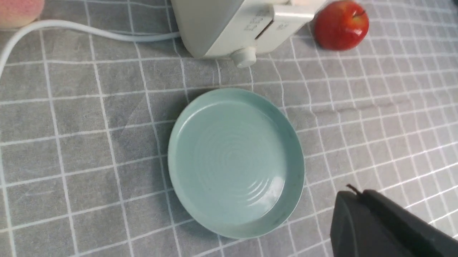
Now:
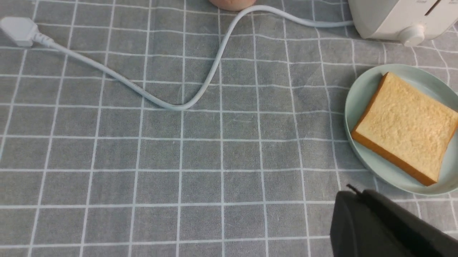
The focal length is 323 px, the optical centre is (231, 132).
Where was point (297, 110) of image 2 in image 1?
[118, 160]
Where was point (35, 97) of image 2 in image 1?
out of view
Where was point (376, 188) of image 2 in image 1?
[215, 234]
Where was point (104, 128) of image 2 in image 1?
out of view
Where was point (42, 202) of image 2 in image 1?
out of view
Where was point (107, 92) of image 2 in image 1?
out of view
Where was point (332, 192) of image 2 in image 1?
[167, 254]
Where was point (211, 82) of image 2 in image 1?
out of view
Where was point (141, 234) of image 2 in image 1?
out of view
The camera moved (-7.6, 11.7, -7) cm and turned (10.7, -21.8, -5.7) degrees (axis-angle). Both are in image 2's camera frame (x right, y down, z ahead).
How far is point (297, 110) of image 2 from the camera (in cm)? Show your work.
Match in image 1: (118, 160)
Lens distortion: small
With the camera's turn undone = (118, 160) rotated by (-10.7, 21.8, 5.7) degrees = (239, 214)
Disparity in y = 214 - 110 = 104 px
Pixels from centre = 214 - 132 = 82 px
Depth = (focal length × move down - pixels from centre × move ahead) / disparity = (323 × 11.7 - 82 × (-7)) / 104 = (3779.1 - (-574)) / 104 = 4353.1 / 104 = 41.9 cm
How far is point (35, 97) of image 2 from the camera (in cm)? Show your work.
Match in image 1: out of view, so can't triangulate
Depth by eye ≈ 37.5 cm
